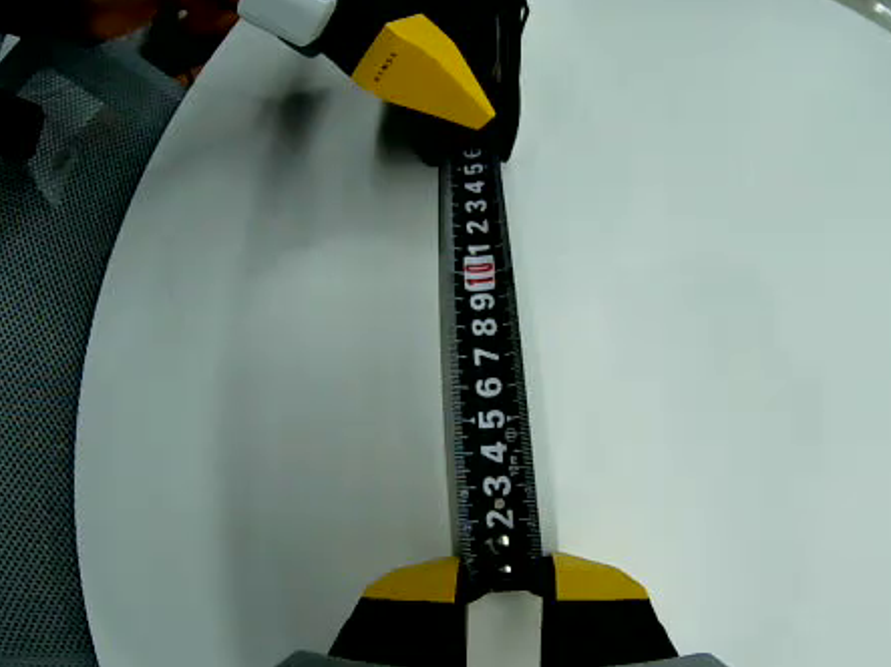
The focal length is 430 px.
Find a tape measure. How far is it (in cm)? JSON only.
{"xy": [499, 547], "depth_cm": 10.6}
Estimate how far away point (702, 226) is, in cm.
15.6
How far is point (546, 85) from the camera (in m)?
0.180
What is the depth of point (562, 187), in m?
0.161
